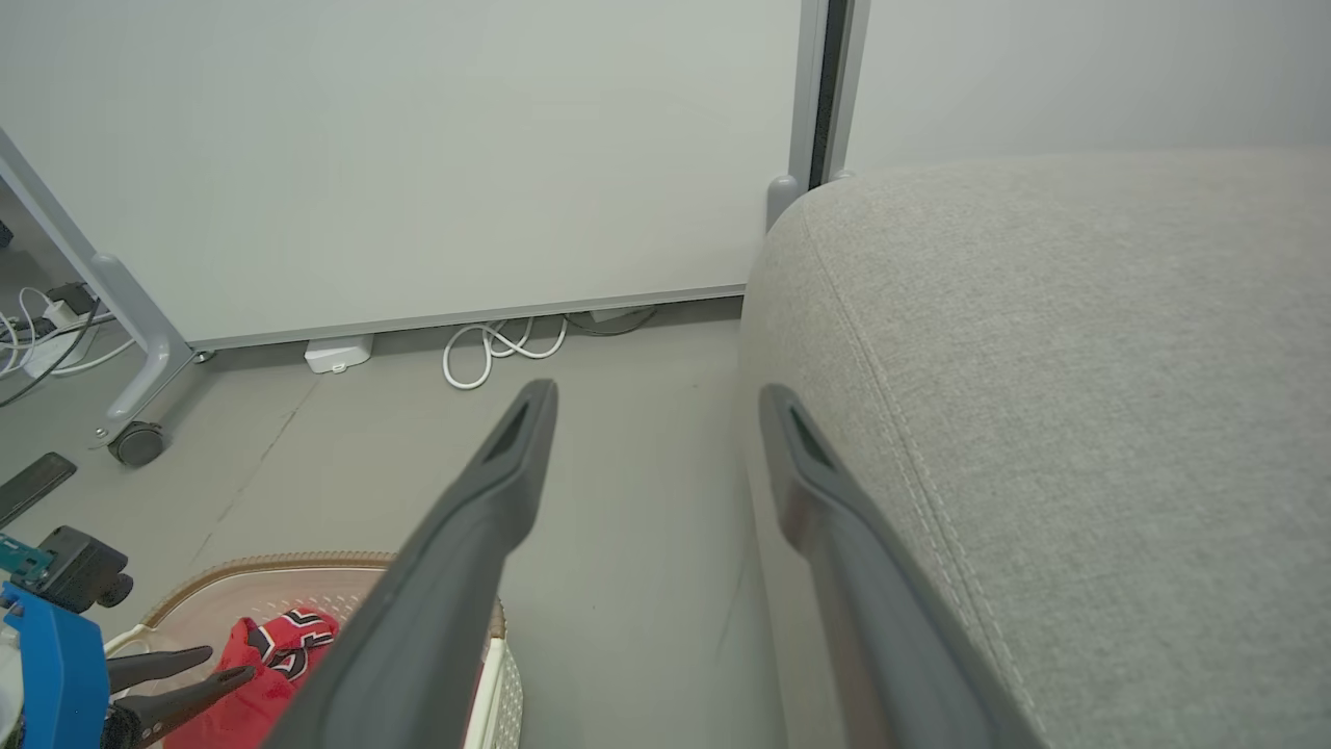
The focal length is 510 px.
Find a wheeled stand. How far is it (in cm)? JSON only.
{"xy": [134, 442], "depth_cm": 67.1}
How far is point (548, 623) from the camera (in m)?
0.491
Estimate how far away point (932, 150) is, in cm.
64.1
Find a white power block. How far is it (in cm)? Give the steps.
Pixel: (338, 354)
Endpoints: (306, 359), (370, 351)
Size in pixels = √((370 - 306)² + (359 - 351)²) = 64 px
Physical size ≈ 9.7 cm
Depth = focal length · physical size / size in pixels = 510 · 9.7 / 64 = 77.3 cm
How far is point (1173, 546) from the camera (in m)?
0.146
